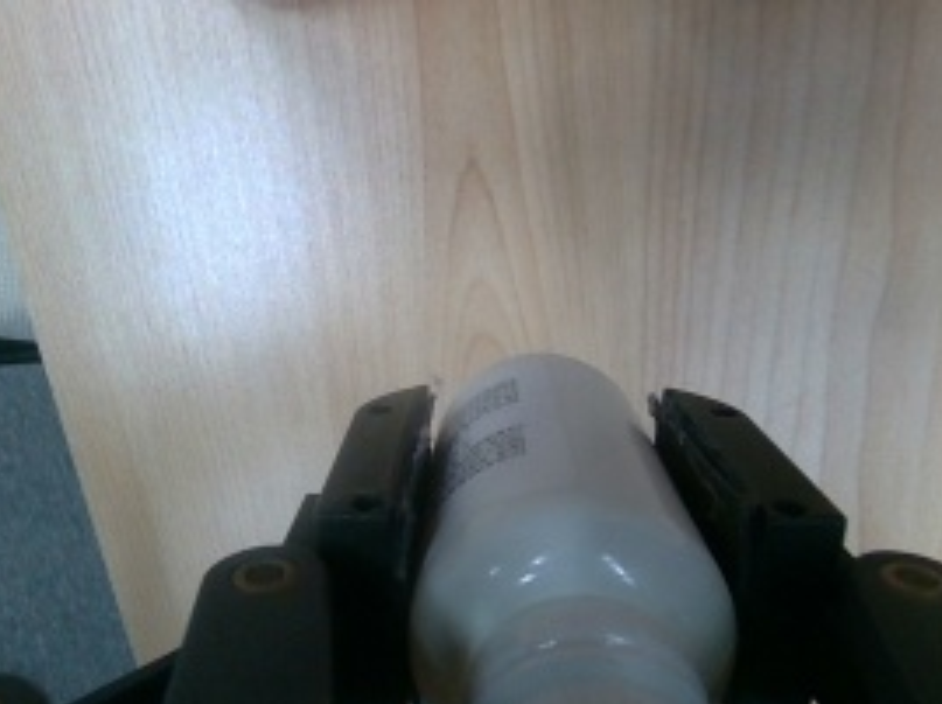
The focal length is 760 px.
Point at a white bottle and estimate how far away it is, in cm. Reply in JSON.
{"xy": [576, 628], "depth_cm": 6.6}
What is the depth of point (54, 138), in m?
0.19
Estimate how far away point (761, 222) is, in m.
0.20
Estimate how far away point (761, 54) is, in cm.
18.9
